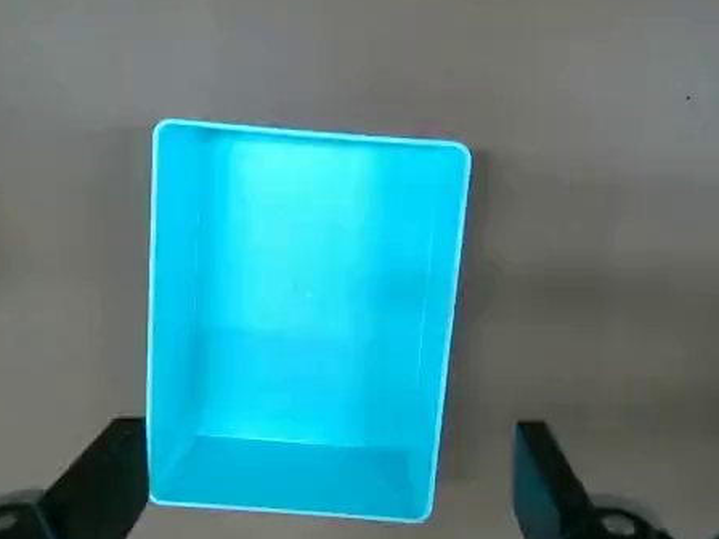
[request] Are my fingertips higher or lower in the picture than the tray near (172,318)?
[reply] Lower
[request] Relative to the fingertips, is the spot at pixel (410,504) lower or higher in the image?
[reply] Lower
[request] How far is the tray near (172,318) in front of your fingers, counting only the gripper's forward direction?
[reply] 37.2 centimetres
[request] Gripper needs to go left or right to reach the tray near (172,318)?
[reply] Left
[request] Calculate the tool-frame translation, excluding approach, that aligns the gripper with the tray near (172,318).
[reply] Left: 16.6 centimetres, down: 7.5 centimetres
